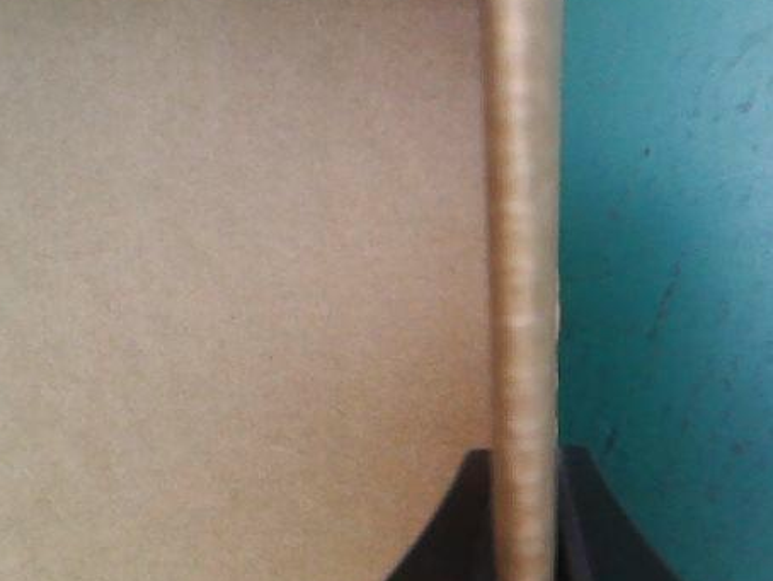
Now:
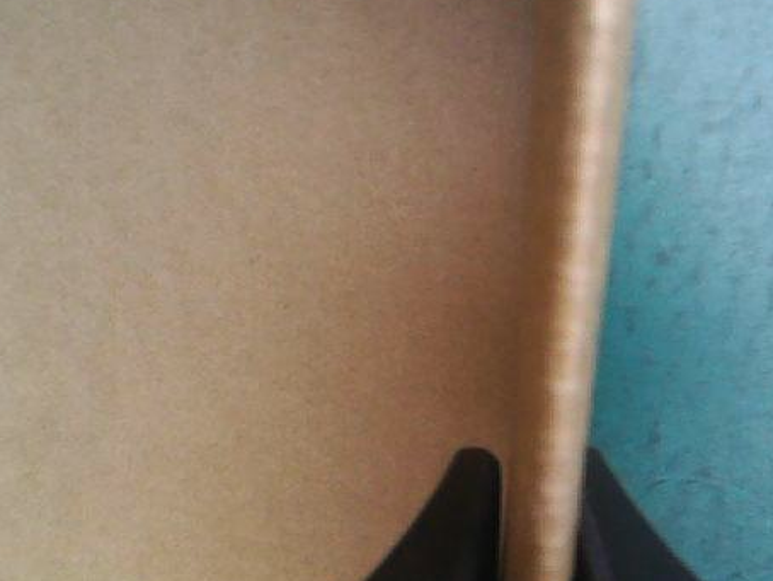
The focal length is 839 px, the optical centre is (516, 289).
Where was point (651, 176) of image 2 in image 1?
[729, 391]
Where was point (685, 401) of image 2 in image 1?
[750, 561]
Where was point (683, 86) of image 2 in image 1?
[753, 331]
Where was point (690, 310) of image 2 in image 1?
[755, 491]
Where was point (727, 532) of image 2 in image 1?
out of view
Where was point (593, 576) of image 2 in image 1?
on the gripper
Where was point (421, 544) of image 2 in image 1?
on the gripper
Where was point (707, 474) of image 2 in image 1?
out of view
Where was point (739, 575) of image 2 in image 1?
out of view
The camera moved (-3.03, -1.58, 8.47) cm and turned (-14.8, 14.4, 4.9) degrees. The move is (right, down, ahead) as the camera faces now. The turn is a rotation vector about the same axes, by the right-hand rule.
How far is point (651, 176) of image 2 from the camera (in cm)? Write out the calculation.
Same point in image 1: (729, 391)
Lens distortion: small
Corrected for the turn = (729, 391) rotated by (14.8, -14.4, -4.9) degrees = (512, 163)
Parallax in x = 512 - 651 = -139 px
Pixels from centre = 512 - 516 = -4 px
Depth = (focal length * move right - pixels from centre * move ahead) / parallax = (839 * (-3.03) - (-4) * 8.47) / (-139) = (-2542.17 - (-33.88)) / (-139) = -2508.29 / (-139) = 18.0 cm
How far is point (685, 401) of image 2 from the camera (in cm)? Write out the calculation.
Same point in image 1: (750, 561)
Lens distortion: small
Corrected for the turn = (750, 561) rotated by (14.8, -14.4, -4.9) degrees = (539, 319)
Parallax in x = 539 - 685 = -146 px
Pixels from centre = 539 - 516 = 23 px
Depth = (focal length * move right - pixels from centre * move ahead) / parallax = (839 * (-3.03) - 23 * 8.47) / (-146) = (-2542.17 - 194.81) / (-146) = -2736.98 / (-146) = 18.7 cm
